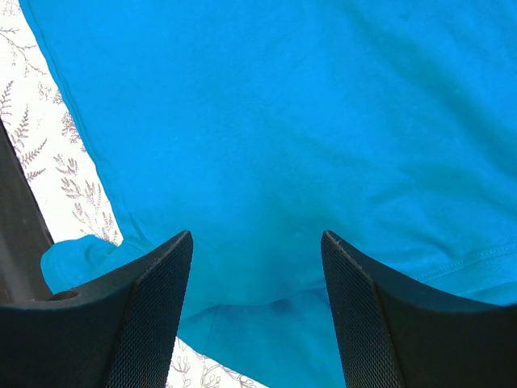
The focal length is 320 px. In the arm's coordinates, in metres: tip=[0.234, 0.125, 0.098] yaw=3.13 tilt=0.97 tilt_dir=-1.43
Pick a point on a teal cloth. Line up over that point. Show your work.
Teal cloth: at (254, 125)
Going straight down, the gripper lands at: (282, 233)
Offset right in the picture: about -0.021 m
Offset up in the picture: about 0.081 m
Picture right, in the arm's axes = (cos(yaw), sin(yaw)) = (cos(3.13), sin(3.13)) = (-1.000, 0.012)
Picture up, in the arm's axes = (-sin(yaw), cos(yaw)) = (-0.012, -1.000)
Move = offset right * picture right + offset up * picture up = -0.021 * (-1.000, 0.012) + 0.081 * (-0.012, -1.000) = (0.020, -0.081) m
Goal = tip + move = (0.234, 0.125) + (0.020, -0.081) = (0.254, 0.044) m
Length of the move = sqrt(0.020^2 + (-0.081)^2) = 0.083 m
Already lined up (within 0.02 m)? 0.083 >= 0.02, so no
